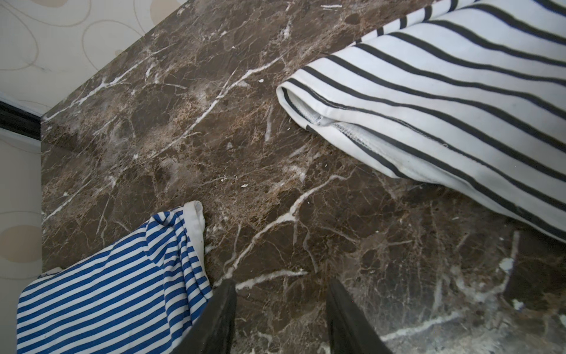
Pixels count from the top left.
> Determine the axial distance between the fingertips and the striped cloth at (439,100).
10.7 centimeters
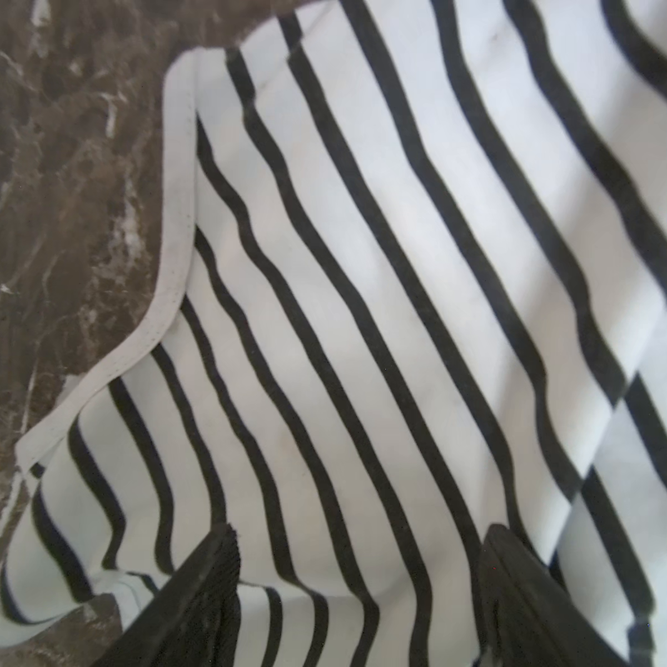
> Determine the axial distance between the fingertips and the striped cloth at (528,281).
2.9 centimeters
